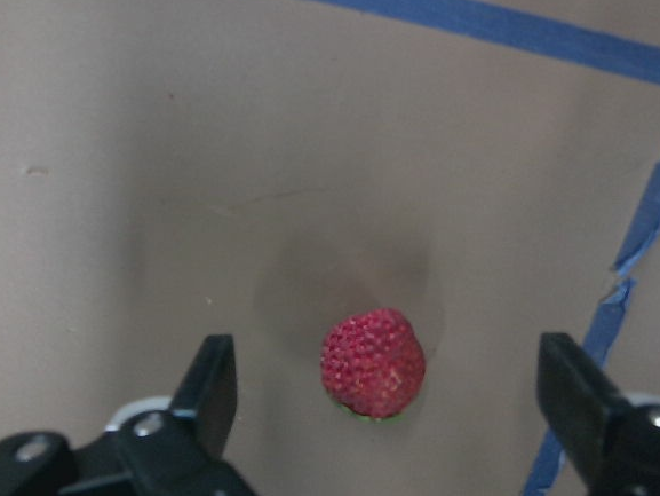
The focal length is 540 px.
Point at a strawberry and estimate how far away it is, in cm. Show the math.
Position in the image: (372, 361)
Edges: (355, 315), (389, 416)
Apparent span = sqrt((389 - 355)^2 + (416 - 315)^2) = 107 px
Actual span: about 3.1 cm
Depth = focal length * actual span / apparent span = 540 * 3.1 / 107 = 15.6 cm
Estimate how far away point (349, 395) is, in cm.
15.6
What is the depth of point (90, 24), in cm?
15.5
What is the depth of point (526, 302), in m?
0.173
